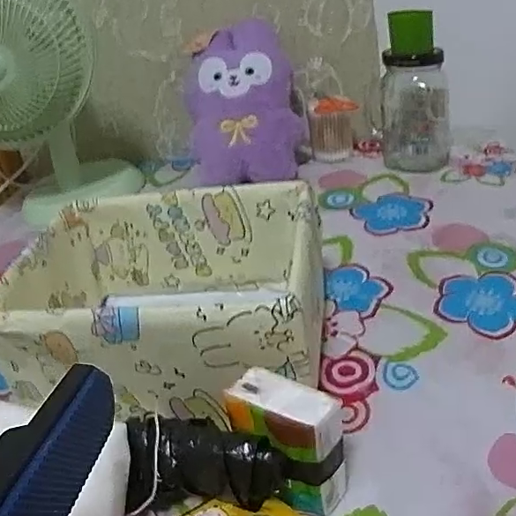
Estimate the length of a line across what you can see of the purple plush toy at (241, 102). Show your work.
Actual size ~ 12.6 cm
Opposite edges: (188, 111), (289, 95)
Size in the image = sqrt((289 - 188)**2 + (111 - 95)**2) = 102 px
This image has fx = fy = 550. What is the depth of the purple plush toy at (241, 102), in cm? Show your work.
Distance = focal length * actual size / size in the image = 550 * 12.6 / 102 = 67.9 cm
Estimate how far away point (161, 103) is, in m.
0.745
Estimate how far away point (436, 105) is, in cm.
60.7
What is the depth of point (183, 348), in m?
0.275
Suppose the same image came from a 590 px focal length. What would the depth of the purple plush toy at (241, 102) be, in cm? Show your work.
Distance = focal length * actual size / size in the image = 590 * 12.6 / 102 = 72.9 cm
